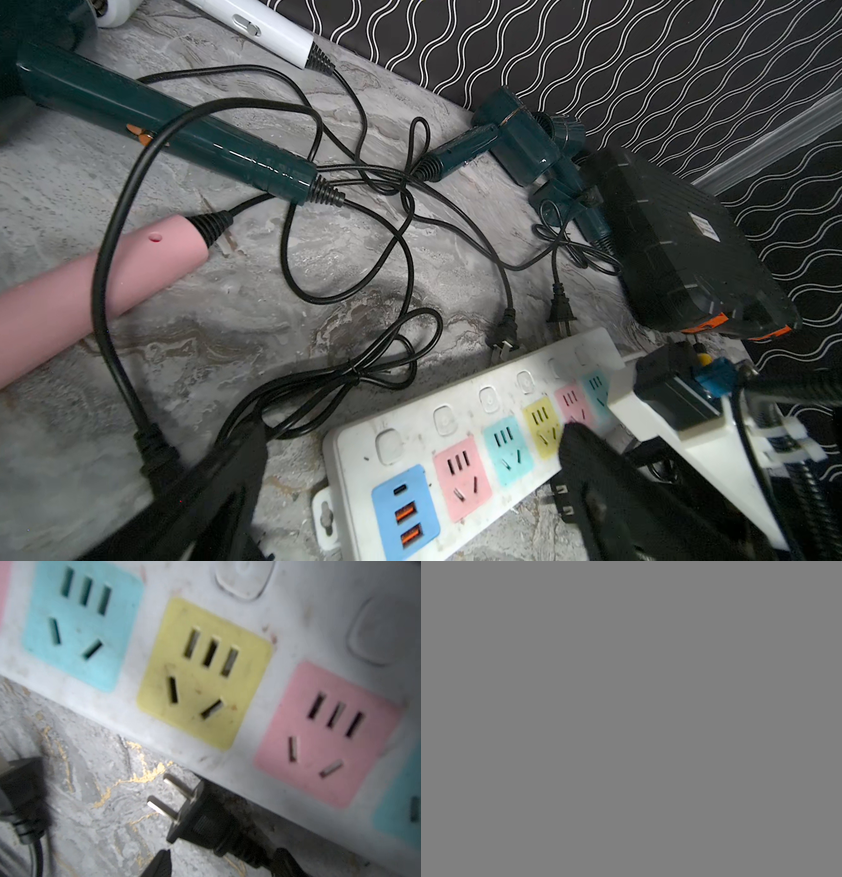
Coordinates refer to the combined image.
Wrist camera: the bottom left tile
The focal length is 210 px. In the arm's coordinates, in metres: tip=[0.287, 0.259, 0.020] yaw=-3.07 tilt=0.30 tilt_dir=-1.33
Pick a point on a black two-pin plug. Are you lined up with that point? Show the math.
Black two-pin plug: pixel (199, 815)
Where the gripper would land: (225, 862)
Error right in the picture ≈ -0.011 m
Error up in the picture ≈ 0.022 m
Picture right, in the arm's axes = (cos(yaw), sin(yaw)) = (cos(-3.07), sin(-3.07)) = (-0.997, -0.072)
Picture up, in the arm's axes = (-sin(yaw), cos(yaw)) = (0.072, -0.997)
Move = error right · picture right + error up · picture up = -0.011 · (-0.997, -0.072) + 0.022 · (0.072, -0.997) = (0.013, -0.021) m
Goal = tip + move = (0.287, 0.259) + (0.013, -0.021) = (0.300, 0.238) m
Length of the move = √(0.013² + (-0.021)²) = 0.025 m
Lined up (within 0.02 m)? 0.025 ≥ 0.02, so no
